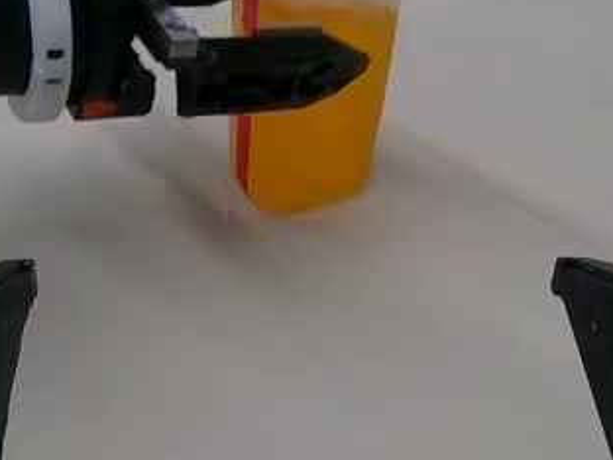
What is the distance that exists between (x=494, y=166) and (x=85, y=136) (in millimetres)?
182

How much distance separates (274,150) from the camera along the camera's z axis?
0.968ft

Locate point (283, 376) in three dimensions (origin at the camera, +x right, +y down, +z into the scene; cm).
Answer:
(-0.7, 4.7, 24.8)

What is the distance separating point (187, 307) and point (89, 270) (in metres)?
0.04

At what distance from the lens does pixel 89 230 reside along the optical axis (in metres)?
0.29

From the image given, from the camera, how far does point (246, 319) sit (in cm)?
26.4

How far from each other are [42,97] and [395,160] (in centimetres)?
16.3

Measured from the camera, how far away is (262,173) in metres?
0.30

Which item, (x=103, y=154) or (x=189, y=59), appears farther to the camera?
(x=103, y=154)

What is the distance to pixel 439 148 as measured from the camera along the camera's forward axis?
0.35 meters

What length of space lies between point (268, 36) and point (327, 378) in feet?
0.37

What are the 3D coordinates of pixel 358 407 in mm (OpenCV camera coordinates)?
(16, 55, 242)

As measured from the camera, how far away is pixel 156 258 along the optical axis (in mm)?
281

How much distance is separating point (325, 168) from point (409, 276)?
54 mm

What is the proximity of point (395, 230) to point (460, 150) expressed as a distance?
7.0cm

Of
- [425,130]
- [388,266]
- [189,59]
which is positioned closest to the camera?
[189,59]

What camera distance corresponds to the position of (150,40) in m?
0.24

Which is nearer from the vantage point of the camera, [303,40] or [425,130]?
[303,40]

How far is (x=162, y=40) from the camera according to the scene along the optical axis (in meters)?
0.23

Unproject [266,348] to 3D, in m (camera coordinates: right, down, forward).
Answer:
(-0.013, 0.039, 0.255)

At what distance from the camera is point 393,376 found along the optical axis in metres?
0.25

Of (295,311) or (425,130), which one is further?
(425,130)

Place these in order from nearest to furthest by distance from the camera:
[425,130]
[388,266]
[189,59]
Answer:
[189,59]
[388,266]
[425,130]
